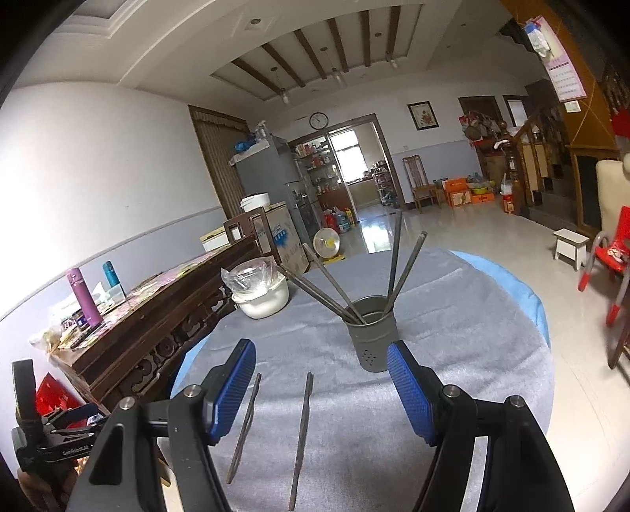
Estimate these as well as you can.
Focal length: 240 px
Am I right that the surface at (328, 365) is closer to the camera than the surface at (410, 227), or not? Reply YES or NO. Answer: YES
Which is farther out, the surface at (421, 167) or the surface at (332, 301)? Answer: The surface at (421, 167)
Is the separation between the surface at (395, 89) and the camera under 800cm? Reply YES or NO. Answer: YES
